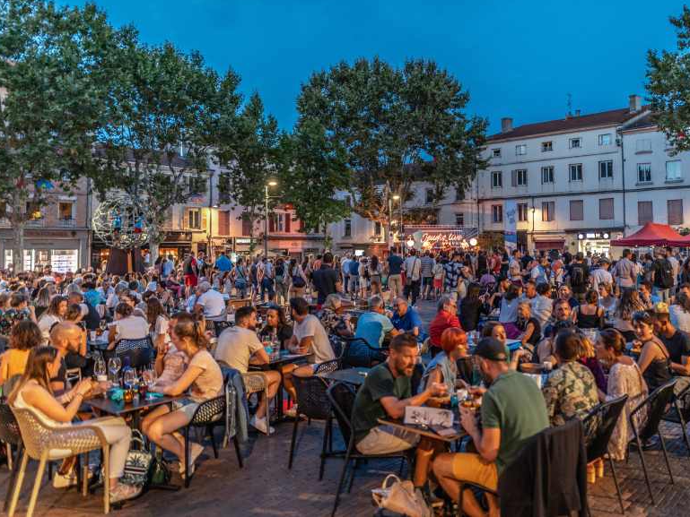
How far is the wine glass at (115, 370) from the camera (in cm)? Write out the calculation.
Endpoints: (115, 357), (115, 383)
Real size ~ 24.3 cm
Apparent size = 383 - 357 = 26 px
Focal length ~ 610 px
Distance = focal length * real size / apparent size = 610 * 24.3 / 26 = 570.1 cm
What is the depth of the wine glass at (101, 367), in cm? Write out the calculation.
Endpoints: (98, 356), (101, 381)
Real size ~ 24.9 cm
Apparent size = sqrt((101 - 98)**2 + (381 - 356)**2) = 25 px
Distance = focal length * real size / apparent size = 610 * 24.9 / 25 = 607.6 cm
